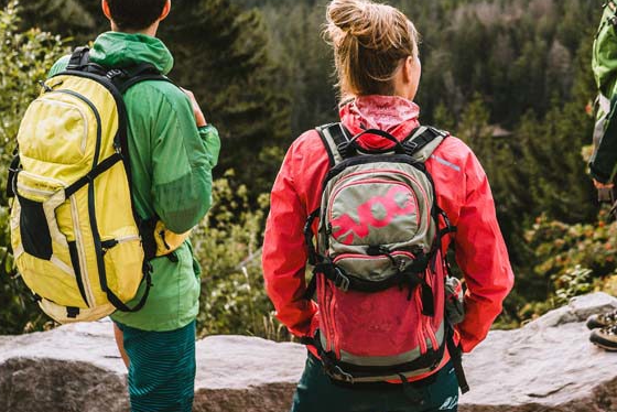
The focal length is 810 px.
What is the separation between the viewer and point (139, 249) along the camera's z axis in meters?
2.80

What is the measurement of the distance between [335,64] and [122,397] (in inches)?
92.7

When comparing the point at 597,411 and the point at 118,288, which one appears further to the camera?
the point at 597,411

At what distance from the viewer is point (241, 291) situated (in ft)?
24.3

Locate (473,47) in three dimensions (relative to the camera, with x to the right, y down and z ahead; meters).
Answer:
(15.22, -14.58, 73.35)

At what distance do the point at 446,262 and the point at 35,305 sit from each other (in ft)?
13.3

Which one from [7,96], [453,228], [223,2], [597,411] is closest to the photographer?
[453,228]

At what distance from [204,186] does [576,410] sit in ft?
7.55

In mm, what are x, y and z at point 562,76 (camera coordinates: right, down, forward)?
(22140, -11294, 68621)

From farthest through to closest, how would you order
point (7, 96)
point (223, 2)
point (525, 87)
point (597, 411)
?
point (525, 87) → point (223, 2) → point (7, 96) → point (597, 411)

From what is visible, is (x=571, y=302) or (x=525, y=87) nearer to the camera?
(x=571, y=302)

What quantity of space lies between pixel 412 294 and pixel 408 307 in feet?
0.13

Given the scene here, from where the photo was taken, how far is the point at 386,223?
7.32 ft

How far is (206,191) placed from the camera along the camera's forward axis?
2860mm

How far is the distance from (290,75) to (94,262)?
210ft

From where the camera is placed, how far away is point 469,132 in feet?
159

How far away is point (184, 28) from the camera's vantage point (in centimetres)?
2669

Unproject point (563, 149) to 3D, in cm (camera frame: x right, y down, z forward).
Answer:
(1065, -237, 3289)

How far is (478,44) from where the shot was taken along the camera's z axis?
73.6 m

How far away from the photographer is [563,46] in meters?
69.3

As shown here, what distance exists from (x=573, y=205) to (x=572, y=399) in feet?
87.3

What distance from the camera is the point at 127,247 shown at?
9.12 feet
